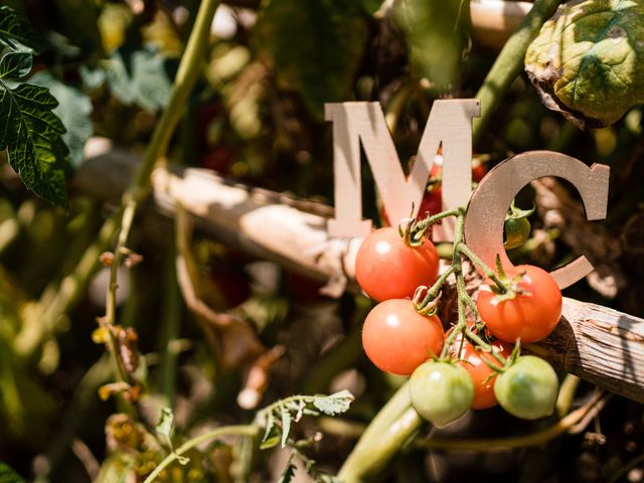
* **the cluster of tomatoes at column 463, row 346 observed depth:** 33.0 centimetres.
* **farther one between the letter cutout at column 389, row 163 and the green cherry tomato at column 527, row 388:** The letter cutout.
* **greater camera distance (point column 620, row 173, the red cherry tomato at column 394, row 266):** Point column 620, row 173.
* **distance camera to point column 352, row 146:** 37.4 centimetres.
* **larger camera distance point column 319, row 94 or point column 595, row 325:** Point column 319, row 94.
